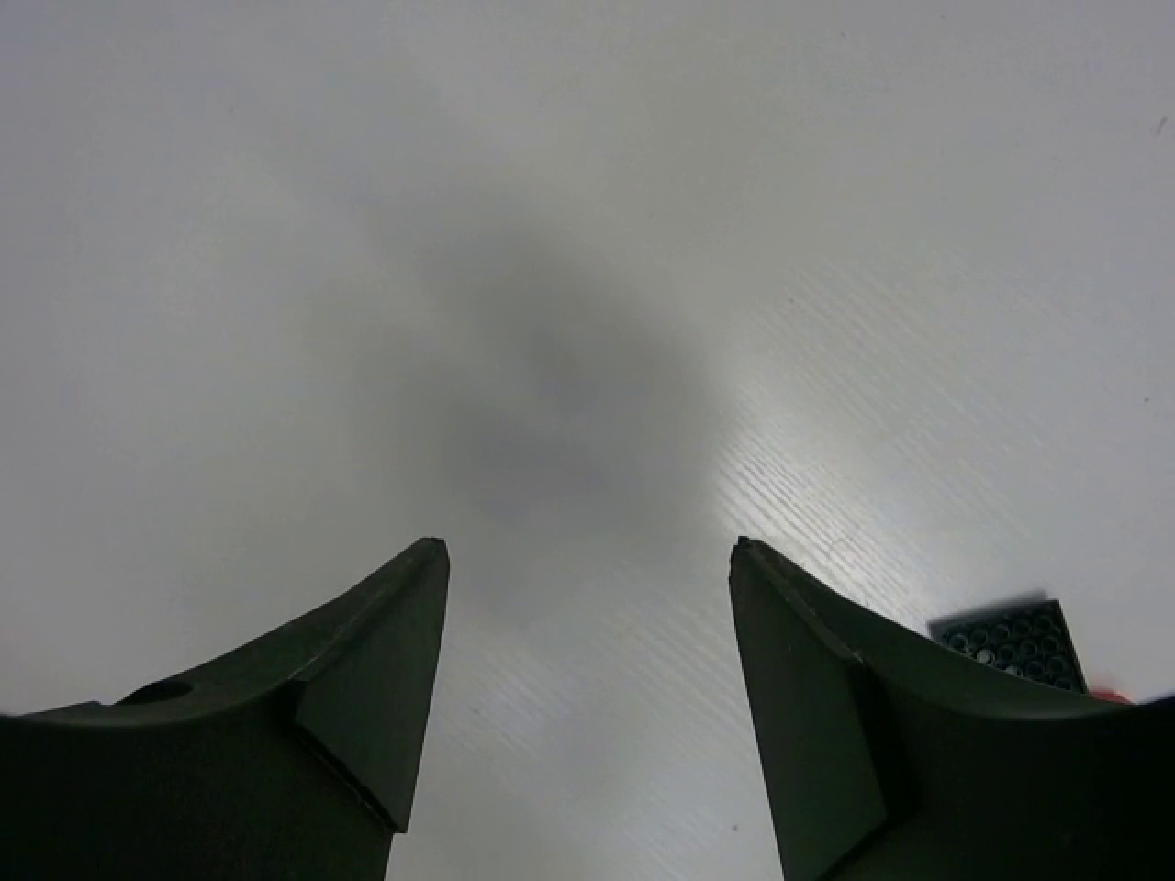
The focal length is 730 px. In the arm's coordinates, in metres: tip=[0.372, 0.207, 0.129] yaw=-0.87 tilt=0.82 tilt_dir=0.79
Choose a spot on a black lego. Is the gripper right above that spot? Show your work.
Black lego: pixel (1010, 643)
Where the gripper would land: (626, 490)
Gap right in the picture: about 0.151 m
Gap up in the picture: about -0.060 m
Picture right, in the arm's axes = (cos(yaw), sin(yaw)) = (cos(-0.87), sin(-0.87)) = (0.645, -0.764)
Picture up, in the arm's axes = (-sin(yaw), cos(yaw)) = (0.764, 0.645)
Move = gap right * picture right + gap up * picture up = 0.151 * (0.645, -0.764) + (-0.060) * (0.764, 0.645) = (0.052, -0.154) m
New position = tip + move = (0.372, 0.207) + (0.052, -0.154) = (0.424, 0.053) m
Length of the move = sqrt(0.052^2 + (-0.154)^2) = 0.163 m
Lined up (within 0.02 m)? 0.163 >= 0.02, so no
